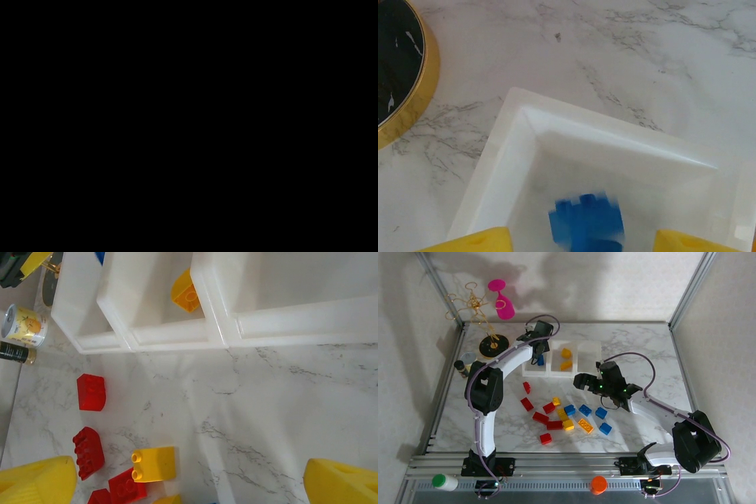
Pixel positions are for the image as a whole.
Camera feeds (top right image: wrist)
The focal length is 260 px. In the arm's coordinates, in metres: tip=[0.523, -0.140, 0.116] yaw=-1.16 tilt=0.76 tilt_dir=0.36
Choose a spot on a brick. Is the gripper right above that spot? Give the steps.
Brick: pixel (588, 223)
Where the gripper would land: (579, 236)
Gap right in the image ≈ 0.005 m
Gap up in the image ≈ 0.007 m
Image right, in the arm's axes = (cos(yaw), sin(yaw)) = (cos(-1.16), sin(-1.16)) = (0.399, -0.917)
Image up, in the arm's axes = (-sin(yaw), cos(yaw)) = (0.917, 0.399)
Move = gap right × image right + gap up × image up = 0.005 × (0.399, -0.917) + 0.007 × (0.917, 0.399) = (0.008, -0.002) m
New position = tip + move = (0.523, -0.140) + (0.008, -0.002) = (0.531, -0.142) m
Distance to move = √(0.008² + (-0.002)²) = 0.008 m
Lined up (within 0.02 m)? 0.008 < 0.02, so yes
